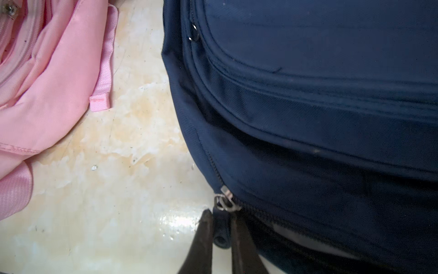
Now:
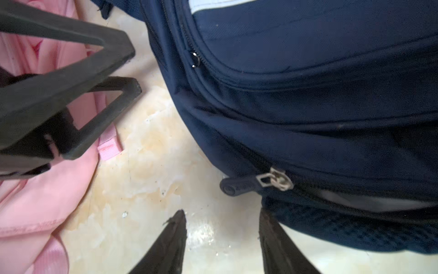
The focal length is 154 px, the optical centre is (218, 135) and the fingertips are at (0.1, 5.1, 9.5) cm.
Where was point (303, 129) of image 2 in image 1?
[278, 143]
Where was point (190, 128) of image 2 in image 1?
[176, 108]
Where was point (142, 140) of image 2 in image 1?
[132, 104]
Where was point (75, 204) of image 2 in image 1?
[53, 142]
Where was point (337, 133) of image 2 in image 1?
[310, 158]
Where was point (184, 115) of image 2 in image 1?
[172, 93]
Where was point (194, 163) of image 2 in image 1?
[171, 142]
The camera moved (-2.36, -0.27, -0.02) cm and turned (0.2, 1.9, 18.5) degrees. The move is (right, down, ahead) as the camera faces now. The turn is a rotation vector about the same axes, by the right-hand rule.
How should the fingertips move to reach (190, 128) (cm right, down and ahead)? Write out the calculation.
In image 1: (176, 108)
Lens distortion: small
Corrected for the turn = (176, 108) rotated by (-0.2, -1.9, -18.5) degrees = (164, 124)
Disparity in x = 164 - 190 = -26 px
Pixels from centre = 164 - 218 = -54 px
Depth = (focal length × move right - pixels from centre × move ahead) / disparity = (154 × (-2.36) - (-54) × (-0.02)) / (-26) = (-363.44 - 1.08) / (-26) = -364.52 / (-26) = 14.0 cm
Right of the camera = (x - centre x) × depth / focal length = (190 - 218) × 14.0 / 154 = -2.5 cm
Down from the camera = (y - centre y) × depth / focal length = (128 - 135) × 14.0 / 154 = -0.6 cm
Offset = (right, down, depth) - fingertips = (-2.5, -0.6, 14.0) - (0.1, 5.1, 9.5) = (-2.6, -5.7, 4.5) cm
If I closed now, would that point be between the fingertips? no
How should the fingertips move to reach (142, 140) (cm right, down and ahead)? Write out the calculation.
In image 1: (132, 104)
Lens distortion: small
Corrected for the turn = (132, 104) rotated by (-0.2, -1.9, -18.5) degrees = (120, 134)
Disparity in x = 120 - 142 = -22 px
Pixels from centre = 120 - 218 = -98 px
Depth = (focal length × move right - pixels from centre × move ahead) / disparity = (154 × (-2.36) - (-98) × (-0.02)) / (-22) = (-363.44 - 1.96) / (-22) = -365.4 / (-22) = 16.6 cm
Right of the camera = (x - centre x) × depth / focal length = (142 - 218) × 16.6 / 154 = -8.2 cm
Down from the camera = (y - centre y) × depth / focal length = (140 - 135) × 16.6 / 154 = 0.5 cm
Offset = (right, down, depth) - fingertips = (-8.2, 0.5, 16.6) - (0.1, 5.1, 9.5) = (-8.3, -4.6, 7.1) cm
If I closed now, would that point be between the fingertips? no
